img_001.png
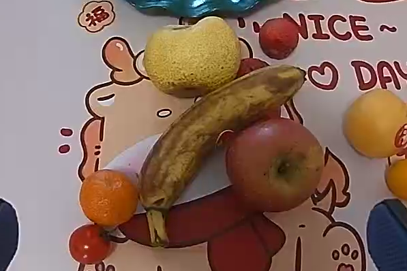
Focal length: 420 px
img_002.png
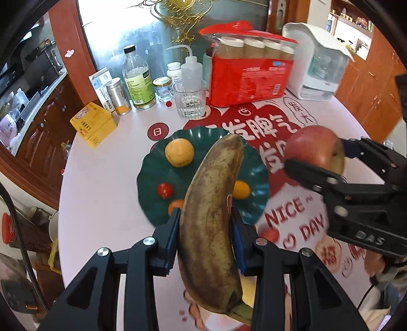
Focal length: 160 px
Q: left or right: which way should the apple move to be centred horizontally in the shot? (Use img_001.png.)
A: left
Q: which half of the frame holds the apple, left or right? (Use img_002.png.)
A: right
